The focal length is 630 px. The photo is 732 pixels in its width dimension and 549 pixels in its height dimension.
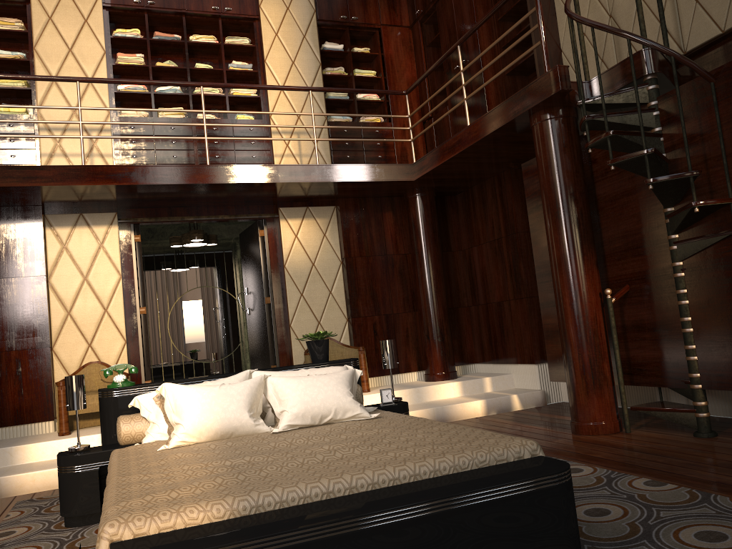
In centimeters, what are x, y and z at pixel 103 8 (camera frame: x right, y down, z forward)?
(-250, -253, 604)

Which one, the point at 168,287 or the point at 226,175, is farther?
the point at 168,287

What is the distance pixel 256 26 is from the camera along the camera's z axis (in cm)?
656

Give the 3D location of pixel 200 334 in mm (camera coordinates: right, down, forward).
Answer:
(-2018, 737, 7730)

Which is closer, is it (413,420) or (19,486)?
(413,420)

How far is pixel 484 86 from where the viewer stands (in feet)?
16.0

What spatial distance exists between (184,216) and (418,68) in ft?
10.0

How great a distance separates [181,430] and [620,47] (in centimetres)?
423

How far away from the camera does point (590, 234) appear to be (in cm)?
426

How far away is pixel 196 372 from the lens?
7.67 metres

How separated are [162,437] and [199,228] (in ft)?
15.3

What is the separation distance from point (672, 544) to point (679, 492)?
633mm

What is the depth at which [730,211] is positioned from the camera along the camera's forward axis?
137 inches

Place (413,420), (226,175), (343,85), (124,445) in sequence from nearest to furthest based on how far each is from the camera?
1. (413,420)
2. (124,445)
3. (226,175)
4. (343,85)

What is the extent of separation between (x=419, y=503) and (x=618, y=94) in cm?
320

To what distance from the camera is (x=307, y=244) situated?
6.35 m

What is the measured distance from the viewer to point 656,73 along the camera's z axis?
389cm

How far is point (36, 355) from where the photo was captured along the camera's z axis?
530cm

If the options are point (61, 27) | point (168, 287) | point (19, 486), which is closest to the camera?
point (19, 486)

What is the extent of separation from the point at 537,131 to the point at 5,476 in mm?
4251

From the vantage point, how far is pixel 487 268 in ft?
21.0

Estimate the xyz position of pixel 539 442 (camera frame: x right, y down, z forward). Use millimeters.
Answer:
(1121, 1084, 4100)
